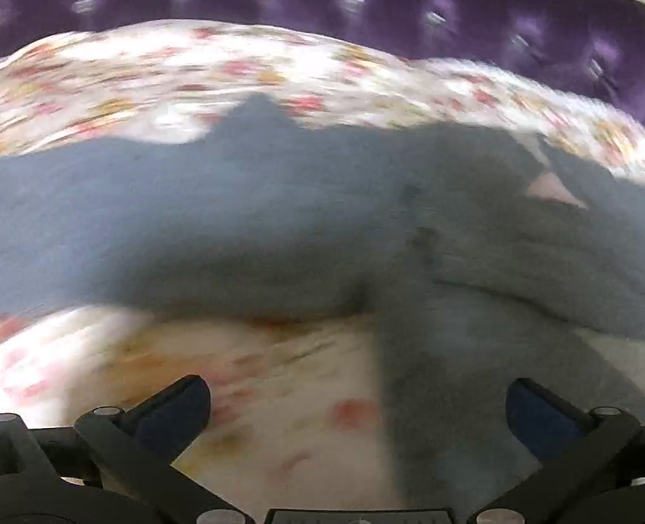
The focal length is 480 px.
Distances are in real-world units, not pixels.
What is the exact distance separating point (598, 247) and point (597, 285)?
0.116ft

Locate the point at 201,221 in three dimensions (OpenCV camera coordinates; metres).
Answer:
(-0.052, -0.017, 0.199)

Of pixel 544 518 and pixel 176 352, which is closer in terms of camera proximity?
pixel 544 518

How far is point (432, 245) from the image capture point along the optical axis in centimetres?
20.7

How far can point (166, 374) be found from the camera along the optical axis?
0.495 feet

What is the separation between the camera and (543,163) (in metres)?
0.296

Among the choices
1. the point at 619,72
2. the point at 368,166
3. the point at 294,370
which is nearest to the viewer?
the point at 294,370

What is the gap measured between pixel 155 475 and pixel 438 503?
0.092m

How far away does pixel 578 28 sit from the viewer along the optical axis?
41.1 cm

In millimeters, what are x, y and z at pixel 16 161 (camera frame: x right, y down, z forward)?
(-169, -56, 217)

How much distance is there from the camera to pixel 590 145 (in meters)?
0.351

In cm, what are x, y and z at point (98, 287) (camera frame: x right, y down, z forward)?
(-8.7, 0.9, 16.9)

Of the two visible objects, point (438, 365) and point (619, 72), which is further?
point (619, 72)

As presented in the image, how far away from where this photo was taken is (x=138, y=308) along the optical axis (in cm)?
16.6

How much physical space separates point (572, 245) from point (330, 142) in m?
0.143

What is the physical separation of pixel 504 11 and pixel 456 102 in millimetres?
182

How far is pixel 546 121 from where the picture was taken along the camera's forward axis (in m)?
0.366

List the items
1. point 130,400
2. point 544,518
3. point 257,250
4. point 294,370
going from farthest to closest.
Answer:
1. point 257,250
2. point 294,370
3. point 130,400
4. point 544,518

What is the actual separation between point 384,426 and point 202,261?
0.308ft

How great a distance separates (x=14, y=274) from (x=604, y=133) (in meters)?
0.448

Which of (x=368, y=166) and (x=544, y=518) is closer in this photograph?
(x=544, y=518)

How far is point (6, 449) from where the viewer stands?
75mm

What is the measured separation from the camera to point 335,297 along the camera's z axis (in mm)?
182
